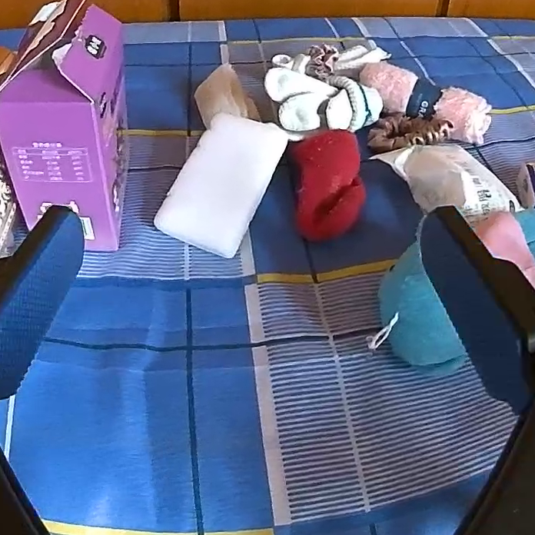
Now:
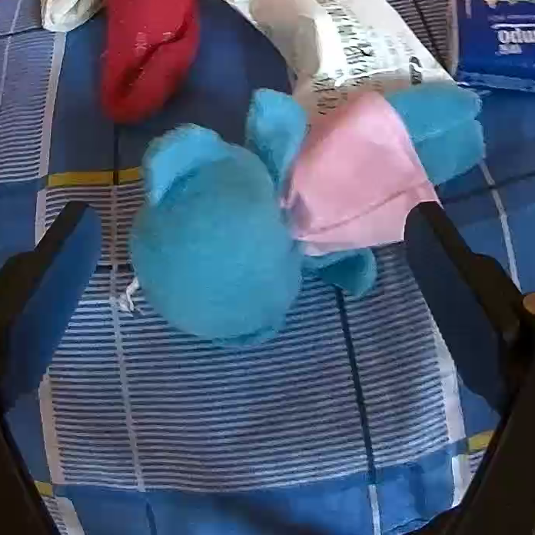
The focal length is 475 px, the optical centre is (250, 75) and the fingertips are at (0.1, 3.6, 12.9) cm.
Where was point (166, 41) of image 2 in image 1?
[349, 185]
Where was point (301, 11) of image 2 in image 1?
[450, 168]
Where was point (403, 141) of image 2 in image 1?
[523, 241]
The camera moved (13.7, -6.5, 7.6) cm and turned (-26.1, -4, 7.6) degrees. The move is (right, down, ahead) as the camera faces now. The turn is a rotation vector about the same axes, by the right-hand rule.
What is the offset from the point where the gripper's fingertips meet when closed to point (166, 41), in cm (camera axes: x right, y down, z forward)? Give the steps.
Same point in image 1: (349, 185)
Lens distortion: small
Without the rotation = (349, 185) rotated by (26.1, 4, -7.6) degrees = (385, -52)
Parallax in x = 385 - 166 = 219 px
Pixels from centre = 385 - 250 = 135 px
Depth = (focal length · move right - pixels from centre · move ahead) / parallax = (475 · 13.7 - 135 · 7.6) / 219 = (6507.5 - 1026) / 219 = 5481.5 / 219 = 25.0 cm
Right of the camera = (x - centre x) · depth / focal length = (166 - 250) · 25.0 / 475 = -4.4 cm
Down from the camera = (y - centre y) · depth / focal length = (41 - 75) · 25.0 / 475 = -1.8 cm
Offset = (right, down, depth) - fingertips = (-4.4, -1.8, 25.0) - (0.1, 3.6, 12.9) = (-4.5, -5.4, 12.1) cm
Between the fingers? no
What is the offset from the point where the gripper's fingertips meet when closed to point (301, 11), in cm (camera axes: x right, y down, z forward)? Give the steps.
Same point in image 1: (450, 168)
Lens distortion: too large to triangulate
Depth by eye ≈ 21.6 cm
Right of the camera = (x - centre x) · depth / focal length = (301 - 250) · 21.6 / 475 = 2.3 cm
Down from the camera = (y - centre y) · depth / focal length = (11 - 75) · 21.6 / 475 = -2.9 cm
Offset = (right, down, depth) - fingertips = (2.3, -2.9, 21.6) - (0.1, 3.6, 12.9) = (2.2, -6.5, 8.7) cm
Between the fingers? no
